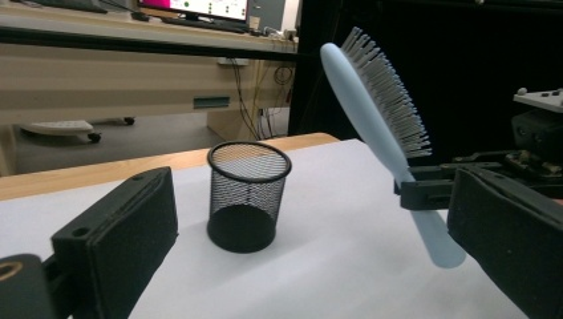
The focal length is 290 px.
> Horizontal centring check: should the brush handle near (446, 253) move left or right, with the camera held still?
Left
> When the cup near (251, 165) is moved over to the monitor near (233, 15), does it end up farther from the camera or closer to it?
Farther
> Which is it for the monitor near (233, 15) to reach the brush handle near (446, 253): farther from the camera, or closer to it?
Closer
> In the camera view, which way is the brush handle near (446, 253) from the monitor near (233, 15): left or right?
Right
